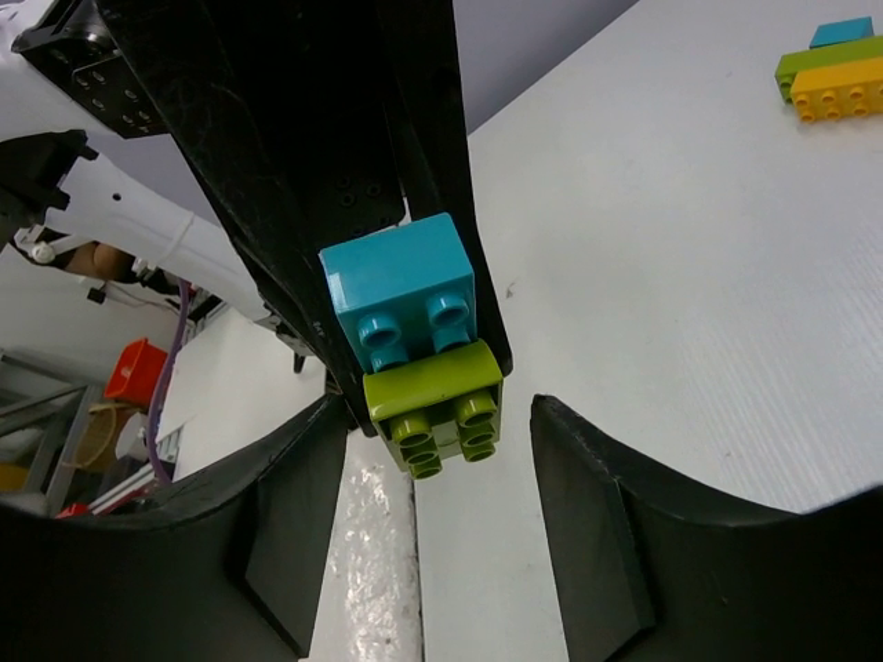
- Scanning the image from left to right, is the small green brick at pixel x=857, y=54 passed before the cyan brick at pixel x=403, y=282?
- no
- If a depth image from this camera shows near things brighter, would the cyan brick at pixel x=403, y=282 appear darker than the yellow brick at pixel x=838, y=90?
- no
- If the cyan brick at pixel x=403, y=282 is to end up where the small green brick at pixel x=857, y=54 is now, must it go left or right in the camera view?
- right
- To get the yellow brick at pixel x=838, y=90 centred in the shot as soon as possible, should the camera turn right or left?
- right
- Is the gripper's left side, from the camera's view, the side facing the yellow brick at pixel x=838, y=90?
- no
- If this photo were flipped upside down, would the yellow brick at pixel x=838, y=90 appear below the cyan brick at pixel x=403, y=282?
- yes
